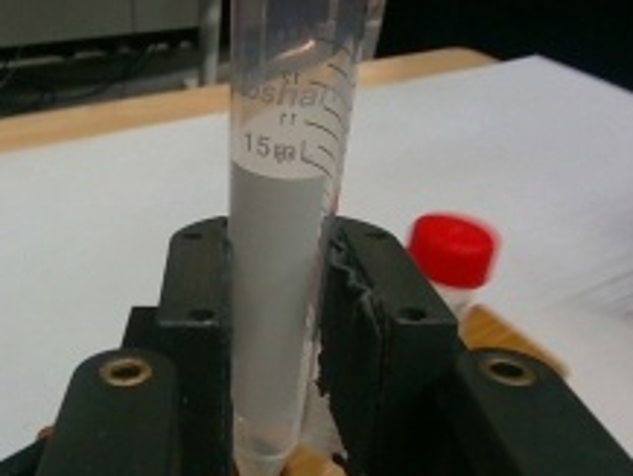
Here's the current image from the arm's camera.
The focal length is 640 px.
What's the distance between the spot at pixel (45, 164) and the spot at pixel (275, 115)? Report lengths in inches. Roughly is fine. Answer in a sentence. It comes to 15 inches.
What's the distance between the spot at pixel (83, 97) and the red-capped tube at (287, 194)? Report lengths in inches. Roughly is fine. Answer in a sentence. It comes to 81 inches.
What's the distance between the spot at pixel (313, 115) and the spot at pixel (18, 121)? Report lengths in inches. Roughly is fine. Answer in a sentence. It comes to 19 inches.
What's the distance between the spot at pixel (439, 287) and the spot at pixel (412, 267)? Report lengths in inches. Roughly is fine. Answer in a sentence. It comes to 3 inches.
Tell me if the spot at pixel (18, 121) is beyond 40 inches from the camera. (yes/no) No
